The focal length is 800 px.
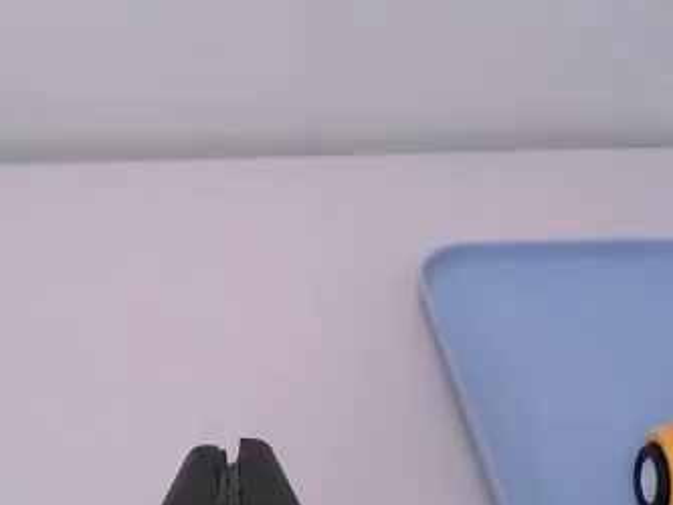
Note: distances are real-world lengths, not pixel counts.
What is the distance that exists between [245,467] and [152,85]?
0.505 metres

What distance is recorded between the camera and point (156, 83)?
0.554m

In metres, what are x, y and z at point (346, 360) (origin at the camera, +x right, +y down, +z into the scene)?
(0.004, 0.053, 0.400)

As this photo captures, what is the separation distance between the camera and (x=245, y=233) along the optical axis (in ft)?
1.603

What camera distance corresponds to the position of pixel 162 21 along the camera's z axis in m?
0.530

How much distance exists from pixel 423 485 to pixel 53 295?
22.0 centimetres

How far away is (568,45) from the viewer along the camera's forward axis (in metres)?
0.584

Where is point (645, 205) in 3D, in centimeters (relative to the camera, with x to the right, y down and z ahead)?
(19.8, -3.2, 54.2)

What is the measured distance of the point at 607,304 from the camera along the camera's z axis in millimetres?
451

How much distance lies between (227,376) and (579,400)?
6.43 inches

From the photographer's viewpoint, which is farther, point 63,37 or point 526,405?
point 63,37

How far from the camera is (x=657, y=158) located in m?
0.599

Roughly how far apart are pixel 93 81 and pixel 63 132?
0.047 m

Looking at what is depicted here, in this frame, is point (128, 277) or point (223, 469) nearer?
point (223, 469)

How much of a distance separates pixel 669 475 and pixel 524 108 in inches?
13.52

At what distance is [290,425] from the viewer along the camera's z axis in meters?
0.362

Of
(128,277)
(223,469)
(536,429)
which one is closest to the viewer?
(223,469)

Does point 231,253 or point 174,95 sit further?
point 174,95

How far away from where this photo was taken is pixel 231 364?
1.284 feet

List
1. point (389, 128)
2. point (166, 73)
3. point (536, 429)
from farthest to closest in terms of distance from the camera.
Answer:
point (389, 128) → point (166, 73) → point (536, 429)

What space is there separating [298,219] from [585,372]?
192 millimetres

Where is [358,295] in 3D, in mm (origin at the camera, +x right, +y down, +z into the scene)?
(11, 23, 443)

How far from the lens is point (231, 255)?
0.469m
